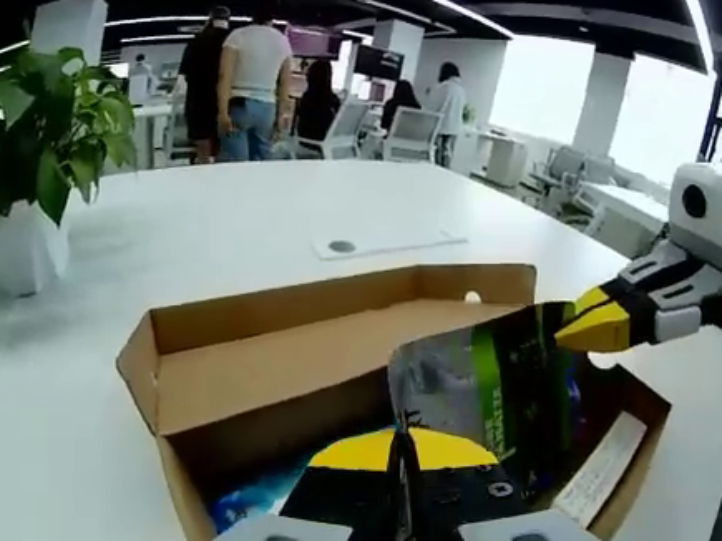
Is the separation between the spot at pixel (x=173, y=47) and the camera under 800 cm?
Yes.
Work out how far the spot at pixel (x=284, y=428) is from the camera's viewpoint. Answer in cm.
Roughly 17.2 cm from the viewpoint.
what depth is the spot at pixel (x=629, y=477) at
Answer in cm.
Roughly 14.2 cm from the viewpoint.
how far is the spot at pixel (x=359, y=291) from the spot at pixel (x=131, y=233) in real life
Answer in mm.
That's roughly 414 mm.
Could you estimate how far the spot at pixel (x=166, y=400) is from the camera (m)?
Somewhere near 0.172 m.
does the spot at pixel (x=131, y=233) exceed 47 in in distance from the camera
No.
